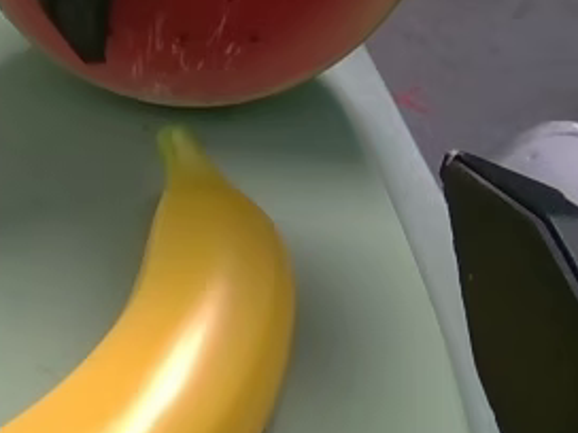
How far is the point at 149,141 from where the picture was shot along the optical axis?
24.8 centimetres

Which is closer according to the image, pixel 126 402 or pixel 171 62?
pixel 126 402

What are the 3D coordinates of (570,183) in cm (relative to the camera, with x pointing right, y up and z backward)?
(15.6, 2.0, -50.8)

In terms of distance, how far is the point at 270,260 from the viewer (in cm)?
19.3

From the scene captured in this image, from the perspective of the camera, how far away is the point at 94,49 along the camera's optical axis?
21.9 centimetres

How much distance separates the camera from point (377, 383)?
0.211m

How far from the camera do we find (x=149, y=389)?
0.529 ft

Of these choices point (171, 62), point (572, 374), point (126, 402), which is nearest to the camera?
point (572, 374)

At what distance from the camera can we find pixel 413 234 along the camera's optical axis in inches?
9.68

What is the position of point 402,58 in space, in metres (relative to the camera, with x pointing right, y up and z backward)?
(0.198, 0.283, -1.530)

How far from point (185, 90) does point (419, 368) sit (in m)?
0.097

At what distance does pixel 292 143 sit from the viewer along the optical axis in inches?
10.18

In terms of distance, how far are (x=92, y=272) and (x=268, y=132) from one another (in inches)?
2.99

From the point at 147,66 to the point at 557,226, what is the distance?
153 millimetres

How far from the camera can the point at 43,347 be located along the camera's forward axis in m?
0.198

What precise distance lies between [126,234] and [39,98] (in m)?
0.058

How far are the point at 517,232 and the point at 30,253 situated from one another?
0.141m

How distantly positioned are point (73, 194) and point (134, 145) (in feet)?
0.087

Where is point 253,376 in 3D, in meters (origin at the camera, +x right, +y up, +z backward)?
(-0.008, -0.032, -0.172)

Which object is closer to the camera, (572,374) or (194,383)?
(572,374)

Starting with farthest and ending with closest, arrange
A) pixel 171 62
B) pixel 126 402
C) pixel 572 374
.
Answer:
pixel 171 62 > pixel 126 402 > pixel 572 374

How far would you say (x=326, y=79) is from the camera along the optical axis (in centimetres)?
28.1
